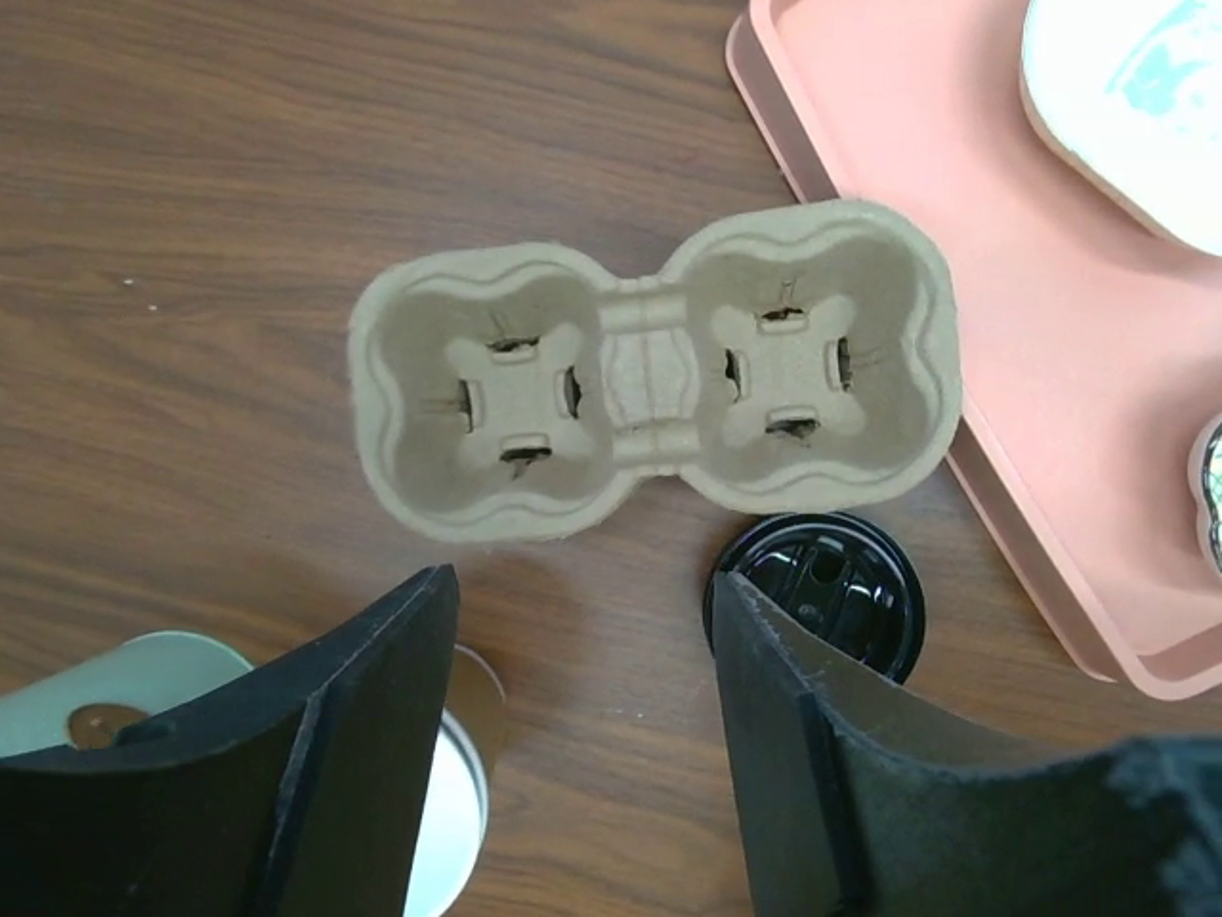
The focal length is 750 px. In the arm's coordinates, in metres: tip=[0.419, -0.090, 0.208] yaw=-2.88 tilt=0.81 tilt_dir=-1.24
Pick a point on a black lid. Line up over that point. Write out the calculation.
Black lid: at (833, 572)
Spot straight below the gripper: (632, 506)
Gap right in the picture ≈ 0.087 m
Gap up in the picture ≈ -0.025 m
Picture right, in the arm's axes = (cos(yaw), sin(yaw)) = (cos(-2.88), sin(-2.88)) = (-0.966, -0.259)
Picture up, in the arm's axes = (-sin(yaw), cos(yaw)) = (0.259, -0.966)
Move = gap right × picture right + gap up × picture up = 0.087 × (-0.966, -0.259) + (-0.025) × (0.259, -0.966) = (-0.091, 0.002) m
Goal = tip + move = (0.419, -0.090) + (-0.091, 0.002) = (0.328, -0.088) m
Distance to move = √((-0.091)² + 0.002²) = 0.091 m
Lined up already (within 0.02 m)? 0.091 ≥ 0.02, so no
